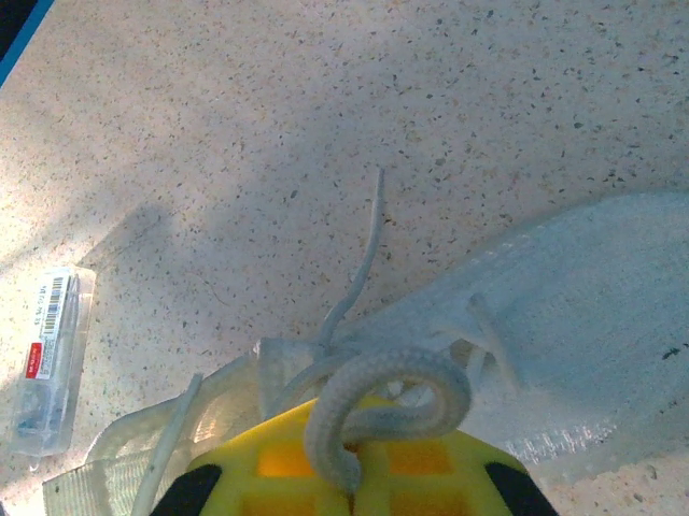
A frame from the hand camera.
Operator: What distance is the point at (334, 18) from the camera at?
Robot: Roughly 26.3 centimetres
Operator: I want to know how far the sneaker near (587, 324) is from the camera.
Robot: Roughly 17.0 centimetres
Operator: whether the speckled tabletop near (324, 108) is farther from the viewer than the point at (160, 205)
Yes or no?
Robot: No
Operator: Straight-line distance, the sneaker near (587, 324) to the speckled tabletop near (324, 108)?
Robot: Roughly 18.1 centimetres
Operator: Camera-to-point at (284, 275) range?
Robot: Roughly 23.7 centimetres
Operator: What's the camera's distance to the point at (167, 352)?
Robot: Roughly 26.1 centimetres
